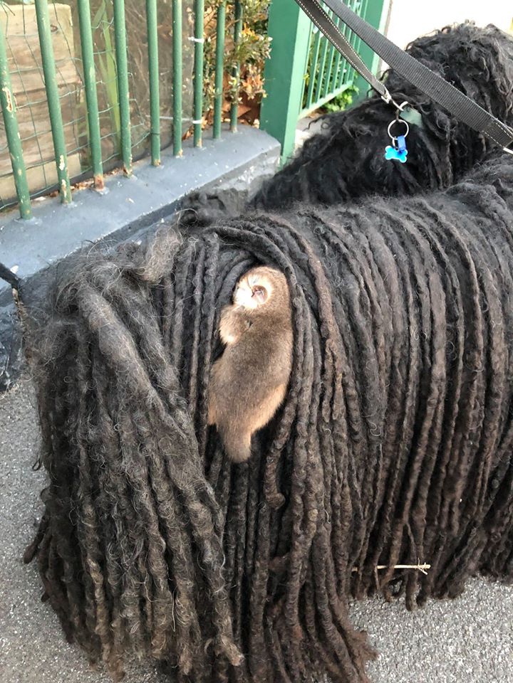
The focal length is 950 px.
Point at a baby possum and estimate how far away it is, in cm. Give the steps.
Location: (251, 360)
Opposite edges: (234, 461), (269, 267)
Size in the image = √((269 - 234)² + (461 - 267)²) = 197 px
Real size ≈ 16.0 cm
Depth = focal length · real size / size in the image = 950 · 16.0 / 197 = 77.2 cm
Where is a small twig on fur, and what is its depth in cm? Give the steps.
Location: (403, 567)
Opposite edges: (353, 567), (430, 567)
Size in the image = 430 - 353 = 77 px
Real size ≈ 7.9 cm
Depth = focal length · real size / size in the image = 950 · 7.9 / 77 = 97.5 cm
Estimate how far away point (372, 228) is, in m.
0.858
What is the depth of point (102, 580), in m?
0.812
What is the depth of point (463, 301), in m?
0.849
